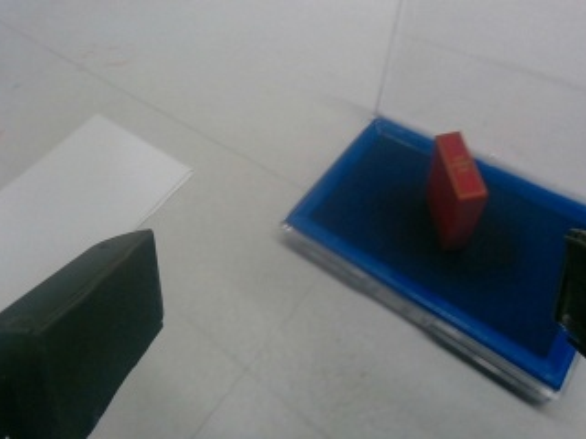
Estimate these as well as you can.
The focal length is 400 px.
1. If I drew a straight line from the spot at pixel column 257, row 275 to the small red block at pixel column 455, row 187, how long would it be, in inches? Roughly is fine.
4in
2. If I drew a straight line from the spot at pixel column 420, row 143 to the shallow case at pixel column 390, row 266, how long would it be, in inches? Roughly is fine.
3in
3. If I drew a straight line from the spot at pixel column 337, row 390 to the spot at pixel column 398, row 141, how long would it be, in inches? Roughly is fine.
5in
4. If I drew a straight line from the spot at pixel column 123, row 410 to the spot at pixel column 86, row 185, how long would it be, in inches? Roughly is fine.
6in
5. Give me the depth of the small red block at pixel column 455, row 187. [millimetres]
142mm
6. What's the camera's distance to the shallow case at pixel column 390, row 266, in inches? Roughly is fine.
7in
